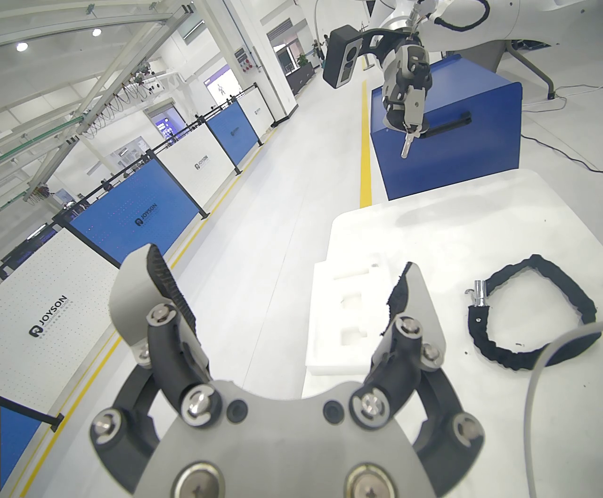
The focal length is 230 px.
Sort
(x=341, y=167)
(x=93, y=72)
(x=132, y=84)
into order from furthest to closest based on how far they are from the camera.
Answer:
1. (x=132, y=84)
2. (x=93, y=72)
3. (x=341, y=167)

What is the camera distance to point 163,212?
10.465 ft

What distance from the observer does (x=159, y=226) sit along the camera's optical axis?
3118 millimetres

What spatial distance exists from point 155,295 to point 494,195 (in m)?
0.805

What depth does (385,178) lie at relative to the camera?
31.97 inches

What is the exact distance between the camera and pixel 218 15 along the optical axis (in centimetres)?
456.5

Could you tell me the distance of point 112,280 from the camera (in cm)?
258.5

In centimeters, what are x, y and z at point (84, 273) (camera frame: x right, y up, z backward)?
(-223.3, -22.4, -235.1)

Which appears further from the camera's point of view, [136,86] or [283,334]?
[136,86]

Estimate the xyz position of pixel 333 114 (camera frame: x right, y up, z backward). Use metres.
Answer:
(0.842, 2.614, -4.176)

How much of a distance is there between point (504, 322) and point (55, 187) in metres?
7.170

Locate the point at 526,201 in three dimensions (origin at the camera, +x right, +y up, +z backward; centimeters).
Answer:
(59.5, 13.0, -52.2)

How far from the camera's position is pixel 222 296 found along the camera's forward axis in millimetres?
1934

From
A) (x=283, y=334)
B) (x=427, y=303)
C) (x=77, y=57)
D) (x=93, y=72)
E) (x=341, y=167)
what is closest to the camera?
(x=427, y=303)

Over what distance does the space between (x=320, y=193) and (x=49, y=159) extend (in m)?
6.726

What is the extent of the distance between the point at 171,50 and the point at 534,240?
27.469 feet

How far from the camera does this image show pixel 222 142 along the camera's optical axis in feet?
13.989

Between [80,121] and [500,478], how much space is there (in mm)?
7970

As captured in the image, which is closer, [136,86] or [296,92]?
[136,86]

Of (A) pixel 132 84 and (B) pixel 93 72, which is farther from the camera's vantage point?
(A) pixel 132 84

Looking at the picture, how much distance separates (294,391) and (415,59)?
1254mm

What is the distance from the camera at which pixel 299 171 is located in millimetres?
3049

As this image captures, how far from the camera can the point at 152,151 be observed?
10.357 feet
